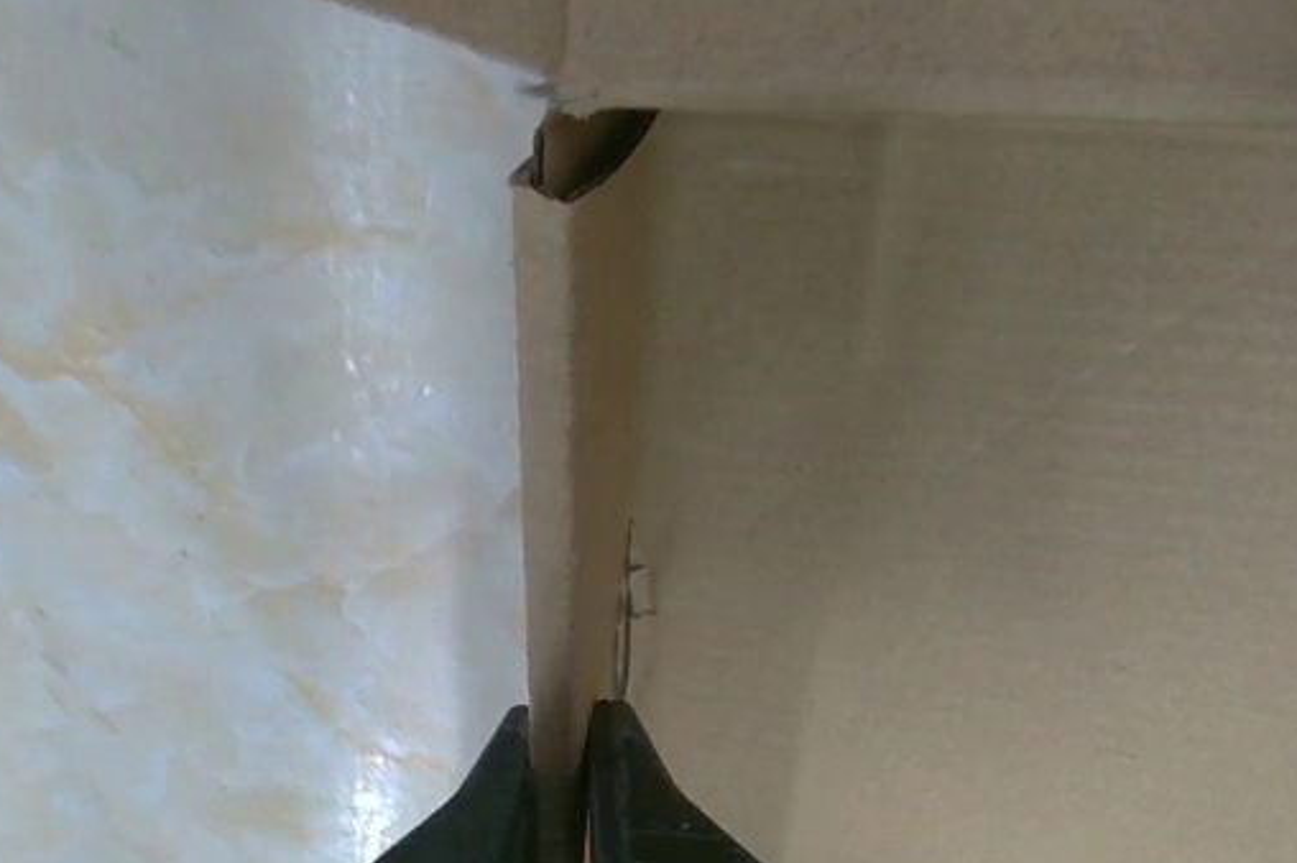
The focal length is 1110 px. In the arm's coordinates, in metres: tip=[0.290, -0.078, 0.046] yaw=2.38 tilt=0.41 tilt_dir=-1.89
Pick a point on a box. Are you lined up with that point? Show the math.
Box: at (1076, 305)
Where the gripper would land: (599, 645)
Offset right in the image ≈ 0.059 m
Offset up in the image ≈ 0.052 m
Image right, in the arm's axes = (cos(yaw), sin(yaw)) = (cos(2.38), sin(2.38)) = (-0.724, 0.690)
Image up, in the arm's axes = (-sin(yaw), cos(yaw)) = (-0.690, -0.724)
Move = offset right * image right + offset up * image up = 0.059 * (-0.724, 0.690) + 0.052 * (-0.690, -0.724) = (-0.079, 0.003) m
Goal = tip + move = (0.290, -0.078) + (-0.079, 0.003) = (0.211, -0.075) m
Length of the move = sqrt((-0.079)^2 + 0.003^2) = 0.079 m
Lined up (within 0.02 m)? 0.079 >= 0.02, so no
